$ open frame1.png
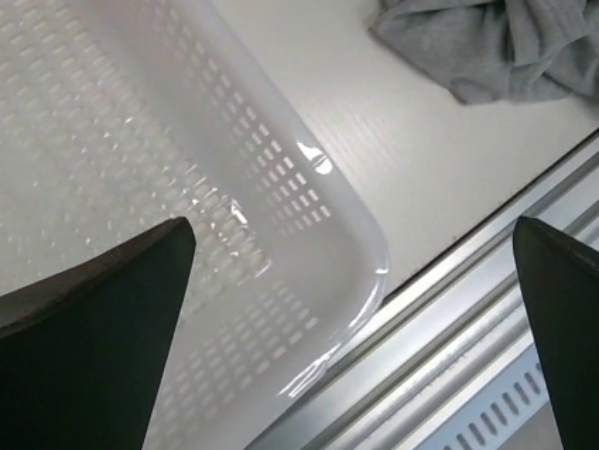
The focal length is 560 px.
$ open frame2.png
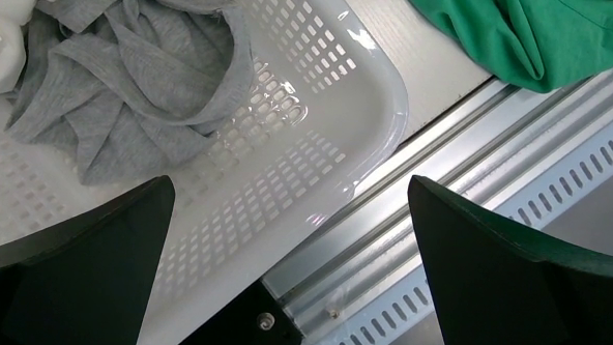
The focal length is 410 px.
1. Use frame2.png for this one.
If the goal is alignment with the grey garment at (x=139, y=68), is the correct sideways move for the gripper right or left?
left
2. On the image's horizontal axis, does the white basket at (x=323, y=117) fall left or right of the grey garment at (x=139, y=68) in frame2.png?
right
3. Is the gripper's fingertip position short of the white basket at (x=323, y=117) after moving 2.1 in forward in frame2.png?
yes
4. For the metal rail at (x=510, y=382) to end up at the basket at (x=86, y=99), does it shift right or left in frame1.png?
left
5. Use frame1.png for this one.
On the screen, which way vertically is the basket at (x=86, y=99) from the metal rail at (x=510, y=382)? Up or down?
up
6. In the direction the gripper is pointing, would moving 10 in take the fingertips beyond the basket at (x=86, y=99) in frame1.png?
yes
